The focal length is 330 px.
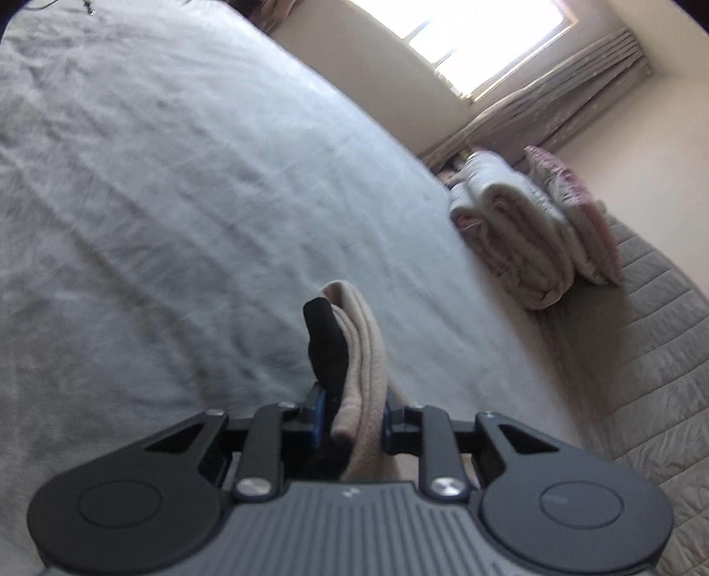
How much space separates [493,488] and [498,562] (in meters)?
0.02

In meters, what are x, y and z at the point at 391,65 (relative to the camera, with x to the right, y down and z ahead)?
(0.284, -1.691, 1.794)

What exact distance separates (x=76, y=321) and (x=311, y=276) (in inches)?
8.62

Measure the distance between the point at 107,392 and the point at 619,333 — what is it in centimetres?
123.5

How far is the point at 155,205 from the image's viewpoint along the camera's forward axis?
223mm

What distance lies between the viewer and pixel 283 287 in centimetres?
28.3

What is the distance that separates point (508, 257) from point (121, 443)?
3.652 feet

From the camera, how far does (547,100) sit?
1.64 metres

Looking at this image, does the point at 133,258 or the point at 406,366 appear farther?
the point at 406,366

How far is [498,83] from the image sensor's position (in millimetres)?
1732

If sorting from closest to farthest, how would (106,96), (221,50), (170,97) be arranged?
(106,96), (170,97), (221,50)

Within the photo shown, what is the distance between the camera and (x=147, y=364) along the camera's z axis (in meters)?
0.16

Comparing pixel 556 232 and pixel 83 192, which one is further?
pixel 556 232

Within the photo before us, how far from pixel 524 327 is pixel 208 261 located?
0.91 meters

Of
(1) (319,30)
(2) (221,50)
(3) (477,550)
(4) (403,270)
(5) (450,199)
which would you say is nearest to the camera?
(3) (477,550)

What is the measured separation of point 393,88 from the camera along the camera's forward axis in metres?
1.89

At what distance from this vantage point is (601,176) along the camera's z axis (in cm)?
139.9

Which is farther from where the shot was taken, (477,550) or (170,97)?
(170,97)

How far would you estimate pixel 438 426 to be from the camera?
0.09 m

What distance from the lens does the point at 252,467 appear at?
67 millimetres

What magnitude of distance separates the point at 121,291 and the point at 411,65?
240.0 centimetres

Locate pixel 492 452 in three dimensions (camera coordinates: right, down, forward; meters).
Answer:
(0.037, 0.036, 0.075)

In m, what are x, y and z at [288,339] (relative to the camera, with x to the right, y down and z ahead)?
(-0.047, 0.020, 0.251)
